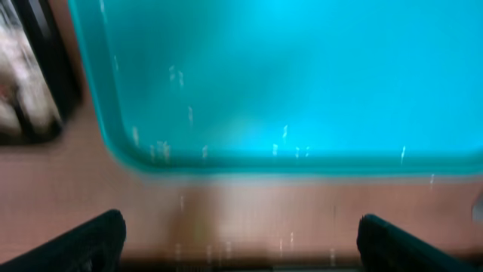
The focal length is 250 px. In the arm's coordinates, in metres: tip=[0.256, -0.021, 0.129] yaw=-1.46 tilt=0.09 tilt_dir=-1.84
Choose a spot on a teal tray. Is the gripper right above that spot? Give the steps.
Teal tray: at (275, 86)
Spot straight below the gripper: (227, 101)
Error right in the image: about 0.042 m
Error up in the image: about 0.013 m
Image right, in the arm's axes = (cos(yaw), sin(yaw)) = (cos(-1.46), sin(-1.46)) = (0.111, -0.994)
Image up, in the arm's axes = (-sin(yaw), cos(yaw)) = (0.994, 0.111)
Move = error right * image right + error up * image up = 0.042 * (0.111, -0.994) + 0.013 * (0.994, 0.111) = (0.018, -0.040) m
New position = tip + move = (0.256, -0.021) + (0.018, -0.040) = (0.274, -0.061) m
Length of the move = sqrt(0.018^2 + (-0.040)^2) = 0.044 m
Lined up (within 0.02 m)? 0.044 >= 0.02, so no
